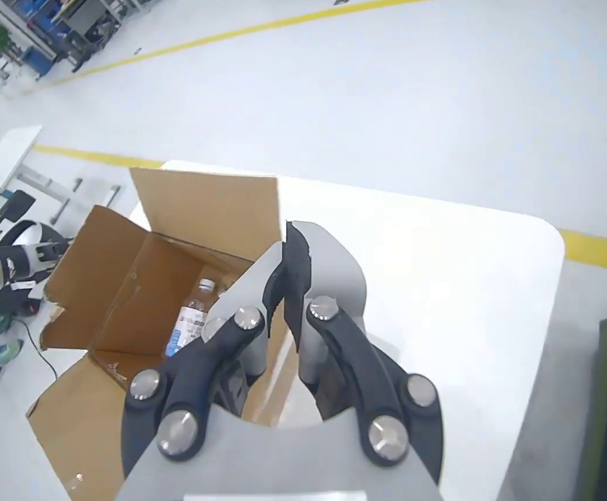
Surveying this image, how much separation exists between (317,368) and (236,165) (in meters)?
1.707

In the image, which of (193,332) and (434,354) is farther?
(193,332)

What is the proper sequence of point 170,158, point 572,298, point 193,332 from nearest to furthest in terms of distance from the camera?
point 193,332 < point 572,298 < point 170,158

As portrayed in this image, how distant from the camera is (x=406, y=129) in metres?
1.306

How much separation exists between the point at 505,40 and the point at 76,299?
1.927 m

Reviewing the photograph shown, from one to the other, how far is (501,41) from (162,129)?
228.4 centimetres

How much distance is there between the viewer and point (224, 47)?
89.63 inches

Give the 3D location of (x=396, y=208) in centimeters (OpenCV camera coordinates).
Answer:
(16.0, -7.3, 50.0)

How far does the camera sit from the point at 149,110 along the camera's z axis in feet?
7.768

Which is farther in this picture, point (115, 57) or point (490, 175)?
point (115, 57)

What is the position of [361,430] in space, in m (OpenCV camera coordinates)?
(0.012, 0.039, 0.060)

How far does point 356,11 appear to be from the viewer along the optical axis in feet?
5.856

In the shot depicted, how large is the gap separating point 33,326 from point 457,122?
2917 millimetres

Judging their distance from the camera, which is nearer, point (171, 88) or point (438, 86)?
point (438, 86)

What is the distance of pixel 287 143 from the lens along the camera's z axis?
1.561 m

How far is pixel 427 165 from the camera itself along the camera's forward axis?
1.199 metres

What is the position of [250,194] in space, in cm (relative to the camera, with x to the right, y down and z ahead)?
(-6.4, -6.3, 31.8)

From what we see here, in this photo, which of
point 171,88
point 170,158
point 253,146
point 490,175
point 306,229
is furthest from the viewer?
point 171,88

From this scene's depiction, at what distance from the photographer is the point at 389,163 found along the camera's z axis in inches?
50.14

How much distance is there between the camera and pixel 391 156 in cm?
128.2

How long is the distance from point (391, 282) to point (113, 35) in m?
5.740

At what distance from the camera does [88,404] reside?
0.363 meters

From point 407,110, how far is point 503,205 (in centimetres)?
64.7
